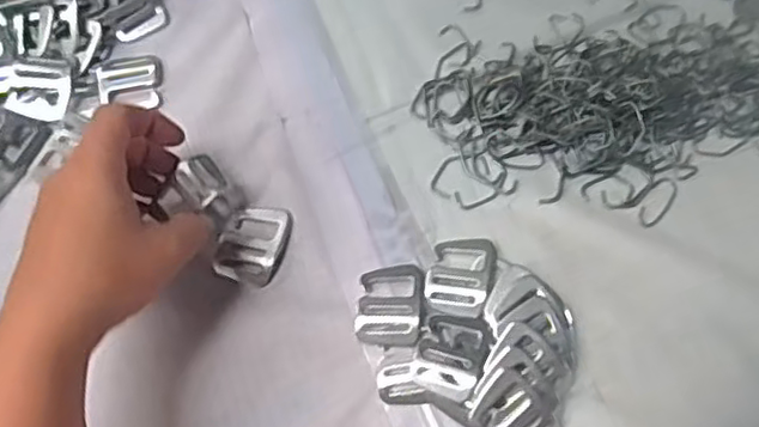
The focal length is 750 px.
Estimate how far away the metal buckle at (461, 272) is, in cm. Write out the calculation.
Endpoints: (425, 275), (496, 275)
Real size ≈ 4.0 cm
Size in pixels = 496 - 425 = 71 px
Depth = focal length * real size / size in pixels = 750 * 4.0 / 71 = 42.3 cm
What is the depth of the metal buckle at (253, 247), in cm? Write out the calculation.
Endpoints: (264, 207), (241, 284)
Real size ≈ 4.6 cm
Size in pixels = sqrt((264 - 241)^2 + (284 - 207)^2) = 80 px
Depth = focal length * real size / size in pixels = 750 * 4.6 / 80 = 43.1 cm
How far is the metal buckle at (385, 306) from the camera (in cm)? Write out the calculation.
Endpoints: (390, 266), (390, 348)
Real size ≈ 4.5 cm
Size in pixels = 348 - 266 = 82 px
Depth = focal length * real size / size in pixels = 750 * 4.5 / 82 = 41.2 cm
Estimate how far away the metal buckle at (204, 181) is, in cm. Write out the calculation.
Endpoints: (174, 182), (228, 182)
Real size ≈ 3.1 cm
Size in pixels = 228 - 174 = 54 px
Depth = focal length * real size / size in pixels = 750 * 3.1 / 54 = 43.1 cm
